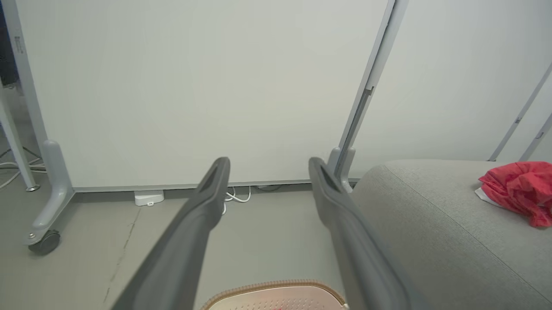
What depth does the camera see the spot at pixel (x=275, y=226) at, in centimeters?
Somewhere near 75.8 centimeters.
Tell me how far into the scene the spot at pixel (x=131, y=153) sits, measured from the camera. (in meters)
That's 0.646 meters.
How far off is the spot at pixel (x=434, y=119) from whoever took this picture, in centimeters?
The camera is 95.7 centimeters from the spot at pixel (x=434, y=119).
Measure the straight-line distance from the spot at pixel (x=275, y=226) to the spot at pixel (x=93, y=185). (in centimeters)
Close to 61.7 centimeters.
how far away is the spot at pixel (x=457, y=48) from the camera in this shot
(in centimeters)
The spot at pixel (x=457, y=48) sits about 79.3 centimeters away.
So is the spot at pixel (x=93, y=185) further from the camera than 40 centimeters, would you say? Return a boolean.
True
